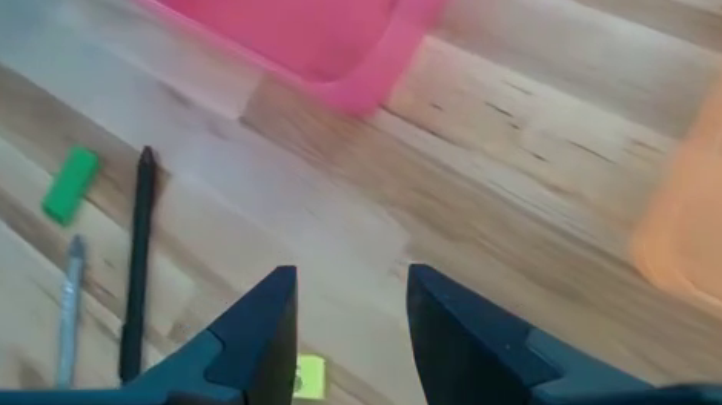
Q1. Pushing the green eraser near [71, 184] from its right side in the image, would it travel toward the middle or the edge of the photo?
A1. the edge

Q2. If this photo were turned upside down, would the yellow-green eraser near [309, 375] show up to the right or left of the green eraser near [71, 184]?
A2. left

